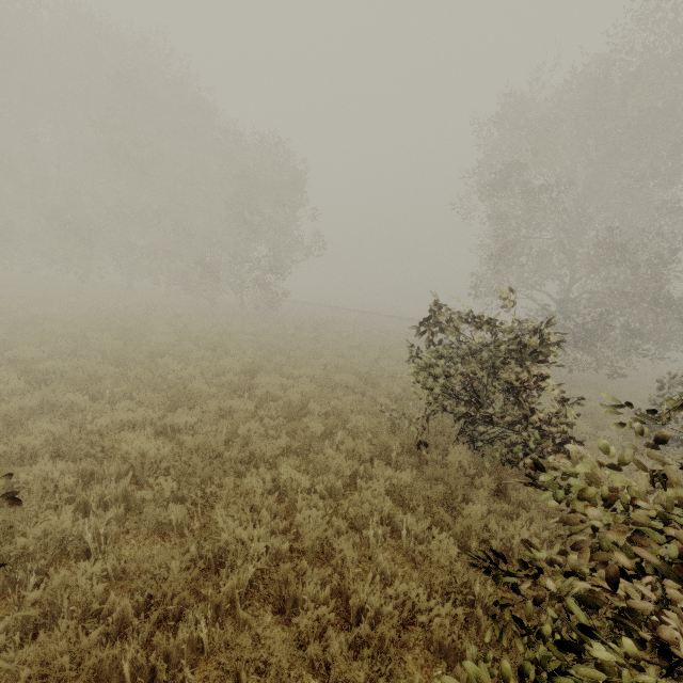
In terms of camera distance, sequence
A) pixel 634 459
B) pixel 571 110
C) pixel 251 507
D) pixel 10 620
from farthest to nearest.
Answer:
pixel 571 110 → pixel 251 507 → pixel 10 620 → pixel 634 459

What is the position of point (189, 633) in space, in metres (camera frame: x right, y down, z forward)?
(-1.32, 2.53, 2.96)

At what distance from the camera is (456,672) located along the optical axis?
3.15 meters

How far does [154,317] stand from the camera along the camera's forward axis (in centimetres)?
1648

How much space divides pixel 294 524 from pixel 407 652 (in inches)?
75.2

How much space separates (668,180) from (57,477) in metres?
24.4

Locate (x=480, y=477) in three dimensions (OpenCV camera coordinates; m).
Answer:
(2.70, 2.64, 6.63)

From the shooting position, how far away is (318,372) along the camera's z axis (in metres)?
11.5

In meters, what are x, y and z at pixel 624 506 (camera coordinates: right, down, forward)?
(1.73, 1.01, 2.08)

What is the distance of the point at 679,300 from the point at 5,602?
866 inches

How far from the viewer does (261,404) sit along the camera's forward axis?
865 centimetres

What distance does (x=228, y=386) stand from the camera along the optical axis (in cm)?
881

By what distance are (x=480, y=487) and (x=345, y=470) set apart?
8.39 feet

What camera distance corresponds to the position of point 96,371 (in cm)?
838

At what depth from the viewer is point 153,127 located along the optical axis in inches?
808

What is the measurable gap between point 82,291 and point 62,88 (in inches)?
487

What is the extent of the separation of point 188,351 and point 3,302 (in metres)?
8.87

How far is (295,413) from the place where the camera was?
8.16m

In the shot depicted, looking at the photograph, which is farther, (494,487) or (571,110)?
(571,110)

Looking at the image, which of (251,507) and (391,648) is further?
(251,507)

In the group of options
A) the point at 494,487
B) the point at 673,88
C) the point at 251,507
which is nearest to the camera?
the point at 251,507

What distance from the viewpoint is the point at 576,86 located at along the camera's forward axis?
17406 millimetres

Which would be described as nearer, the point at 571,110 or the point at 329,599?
the point at 329,599
